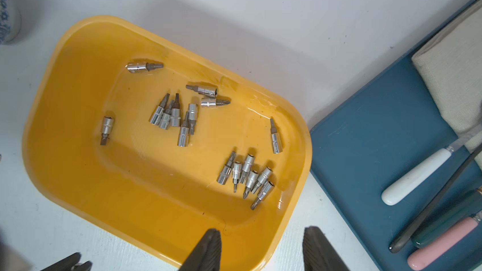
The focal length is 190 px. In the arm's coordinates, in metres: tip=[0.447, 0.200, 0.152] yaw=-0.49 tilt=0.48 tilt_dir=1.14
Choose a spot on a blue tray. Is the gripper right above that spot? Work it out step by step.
Blue tray: pixel (385, 129)
Spot straight below the gripper: (250, 171)
Offset right in the picture ≈ 0.157 m
Offset up in the picture ≈ 0.046 m
Picture right, in the arm's axes = (cos(yaw), sin(yaw)) = (cos(-0.49), sin(-0.49)) = (0.882, -0.471)
Picture up, in the arm's axes = (-sin(yaw), cos(yaw)) = (0.471, 0.882)
Move = offset right × picture right + offset up × picture up = 0.157 × (0.882, -0.471) + 0.046 × (0.471, 0.882) = (0.160, -0.033) m
New position = tip + move = (0.447, 0.200) + (0.160, -0.033) = (0.607, 0.167) m
Distance to move = √(0.160² + (-0.033)²) = 0.163 m
Lined up (within 0.02 m)? 0.163 ≥ 0.02, so no
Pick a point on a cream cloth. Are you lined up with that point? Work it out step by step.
Cream cloth: pixel (462, 63)
Spot straight below the gripper: (250, 171)
Offset right in the picture ≈ 0.219 m
Offset up in the picture ≈ 0.111 m
Picture right, in the arm's axes = (cos(yaw), sin(yaw)) = (cos(-0.49), sin(-0.49)) = (0.882, -0.471)
Picture up, in the arm's axes = (-sin(yaw), cos(yaw)) = (0.471, 0.882)
Move = offset right × picture right + offset up × picture up = 0.219 × (0.882, -0.471) + 0.111 × (0.471, 0.882) = (0.245, -0.005) m
New position = tip + move = (0.447, 0.200) + (0.245, -0.005) = (0.692, 0.195) m
Distance to move = √(0.245² + (-0.005)²) = 0.245 m
Lined up (within 0.02 m)? 0.245 ≥ 0.02, so no
